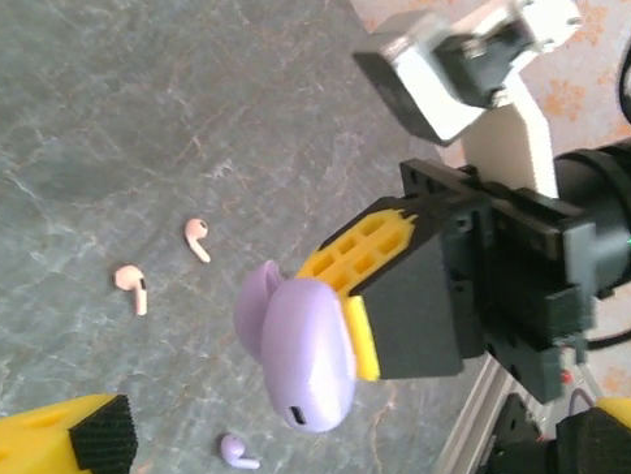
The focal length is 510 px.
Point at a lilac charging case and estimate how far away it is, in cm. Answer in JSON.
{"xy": [292, 327], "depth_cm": 14.3}
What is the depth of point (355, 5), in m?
0.746
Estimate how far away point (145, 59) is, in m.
0.405
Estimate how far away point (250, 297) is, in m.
0.167
